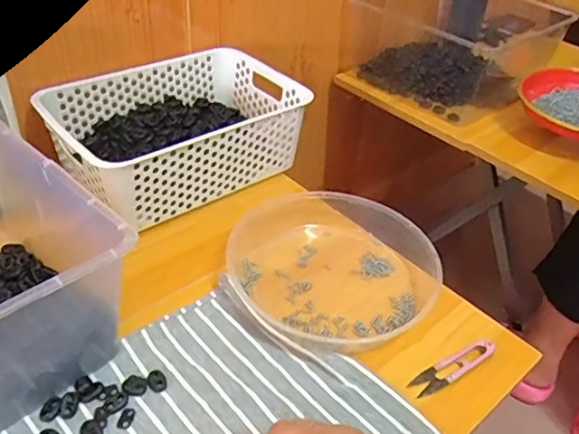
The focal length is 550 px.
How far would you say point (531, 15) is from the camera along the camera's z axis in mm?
1330

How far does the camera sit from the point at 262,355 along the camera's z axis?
53.5cm

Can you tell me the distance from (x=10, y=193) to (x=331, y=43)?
0.630 m

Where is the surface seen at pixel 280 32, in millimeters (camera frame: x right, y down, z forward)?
(-16, -313, 937)

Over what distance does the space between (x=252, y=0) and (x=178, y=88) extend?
184mm

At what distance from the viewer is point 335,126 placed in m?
1.307

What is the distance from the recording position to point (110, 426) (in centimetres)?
46.6

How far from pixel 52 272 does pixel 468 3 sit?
102.7 cm

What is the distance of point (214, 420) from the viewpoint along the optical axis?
18.75 inches

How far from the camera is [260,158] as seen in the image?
28.79 inches

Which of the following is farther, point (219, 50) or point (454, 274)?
point (454, 274)

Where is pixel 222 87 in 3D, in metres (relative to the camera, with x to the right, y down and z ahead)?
(-0.104, -0.201, 0.857)

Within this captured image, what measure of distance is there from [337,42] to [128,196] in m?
0.565

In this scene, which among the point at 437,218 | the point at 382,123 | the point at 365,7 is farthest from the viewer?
the point at 437,218

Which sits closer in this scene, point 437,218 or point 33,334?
point 33,334

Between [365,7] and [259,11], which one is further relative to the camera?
[365,7]

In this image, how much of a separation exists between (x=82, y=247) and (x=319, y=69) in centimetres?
64.9

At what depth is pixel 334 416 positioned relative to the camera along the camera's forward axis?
49.0 centimetres

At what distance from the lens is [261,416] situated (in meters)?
0.484

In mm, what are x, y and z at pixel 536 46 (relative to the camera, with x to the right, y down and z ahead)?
(474, -328, 1066)

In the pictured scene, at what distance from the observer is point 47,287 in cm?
39.6

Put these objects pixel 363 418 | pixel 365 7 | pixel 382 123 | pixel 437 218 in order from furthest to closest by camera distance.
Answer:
pixel 437 218 > pixel 382 123 > pixel 365 7 > pixel 363 418

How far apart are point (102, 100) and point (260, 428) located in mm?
490
